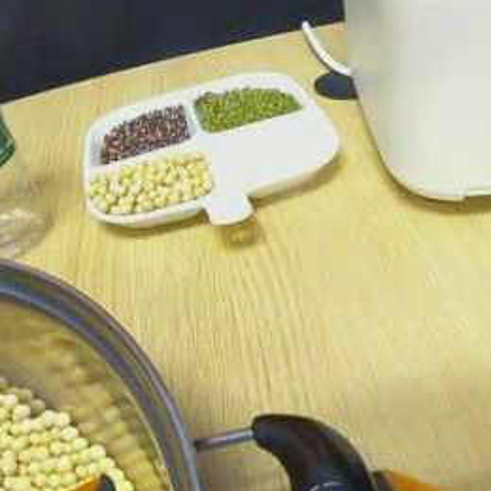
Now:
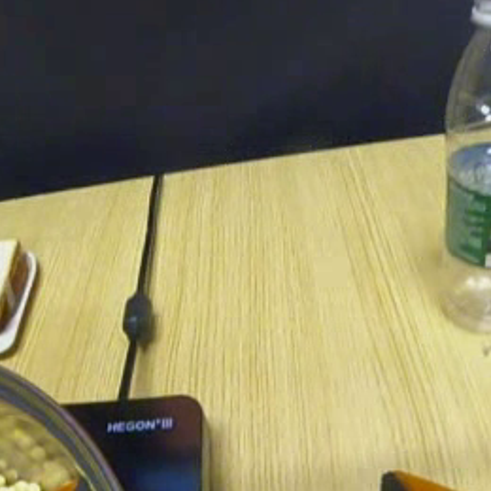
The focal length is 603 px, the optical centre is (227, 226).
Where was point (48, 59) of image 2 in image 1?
out of view
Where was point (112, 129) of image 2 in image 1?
out of view
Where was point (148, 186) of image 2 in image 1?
out of view
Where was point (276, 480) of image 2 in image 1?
out of view
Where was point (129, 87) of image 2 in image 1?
out of view
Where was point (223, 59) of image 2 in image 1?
out of view
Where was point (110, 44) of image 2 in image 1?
out of view
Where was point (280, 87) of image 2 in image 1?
out of view
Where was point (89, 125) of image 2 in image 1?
out of view
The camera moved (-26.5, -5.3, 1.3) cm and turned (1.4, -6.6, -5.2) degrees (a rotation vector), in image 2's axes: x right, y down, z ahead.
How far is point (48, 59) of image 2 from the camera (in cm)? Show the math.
Same point in image 1: out of view, so can't triangulate
Depth ≈ 56.0 cm
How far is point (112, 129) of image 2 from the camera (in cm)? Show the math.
Same point in image 1: out of view, so can't triangulate
Depth ≈ 61.4 cm
